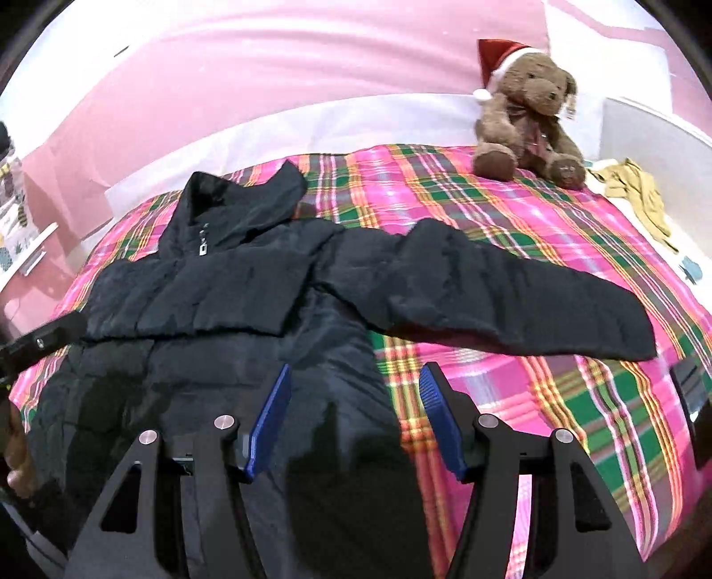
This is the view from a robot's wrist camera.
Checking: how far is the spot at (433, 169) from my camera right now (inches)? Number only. 23.3
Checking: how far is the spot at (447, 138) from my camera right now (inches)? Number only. 27.8
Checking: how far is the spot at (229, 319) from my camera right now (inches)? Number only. 9.7
